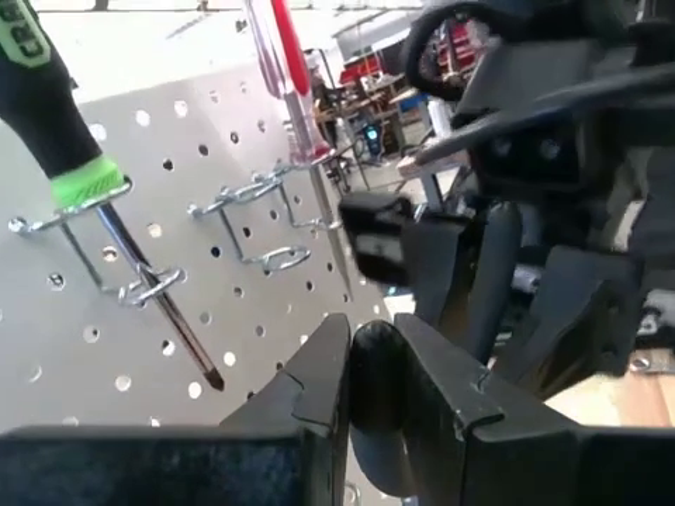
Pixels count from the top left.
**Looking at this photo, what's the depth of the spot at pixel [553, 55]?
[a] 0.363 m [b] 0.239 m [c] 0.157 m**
c

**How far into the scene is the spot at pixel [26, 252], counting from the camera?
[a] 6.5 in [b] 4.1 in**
a

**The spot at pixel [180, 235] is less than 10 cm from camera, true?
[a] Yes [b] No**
b

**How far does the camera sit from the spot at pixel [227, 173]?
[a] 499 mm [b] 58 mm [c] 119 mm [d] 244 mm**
d

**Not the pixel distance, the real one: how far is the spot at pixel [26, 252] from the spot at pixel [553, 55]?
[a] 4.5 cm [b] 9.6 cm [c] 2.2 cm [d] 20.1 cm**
d

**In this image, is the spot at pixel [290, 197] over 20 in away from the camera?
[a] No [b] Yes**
a

